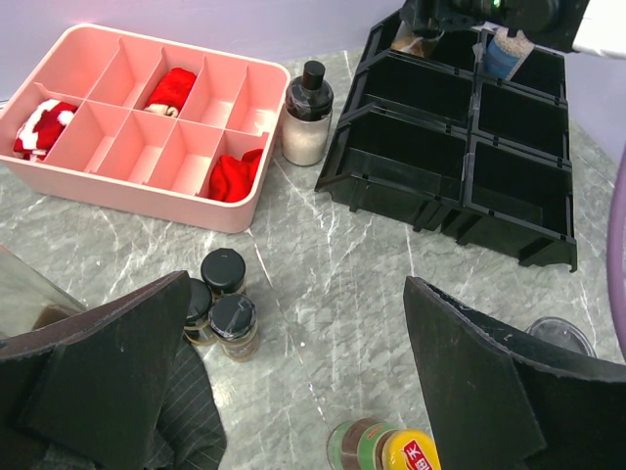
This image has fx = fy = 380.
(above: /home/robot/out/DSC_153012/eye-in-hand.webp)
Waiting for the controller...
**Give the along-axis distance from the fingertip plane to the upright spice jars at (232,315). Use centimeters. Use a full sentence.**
In the gripper's forward direction, the gap from the tips to the upright spice jars at (232,315) measures 7.6 cm.

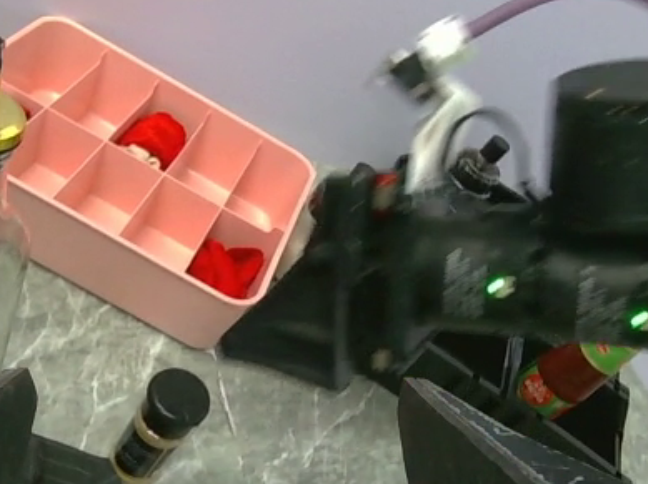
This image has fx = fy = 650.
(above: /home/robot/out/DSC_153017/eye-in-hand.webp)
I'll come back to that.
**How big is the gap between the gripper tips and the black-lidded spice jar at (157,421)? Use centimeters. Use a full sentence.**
The gap between the jaw tips and the black-lidded spice jar at (157,421) is about 25.8 cm.

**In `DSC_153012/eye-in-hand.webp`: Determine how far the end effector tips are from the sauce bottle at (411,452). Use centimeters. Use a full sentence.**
The separation between the fingertips and the sauce bottle at (411,452) measures 14.4 cm.

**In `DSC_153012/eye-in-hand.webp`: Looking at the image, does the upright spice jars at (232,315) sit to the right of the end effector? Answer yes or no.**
no

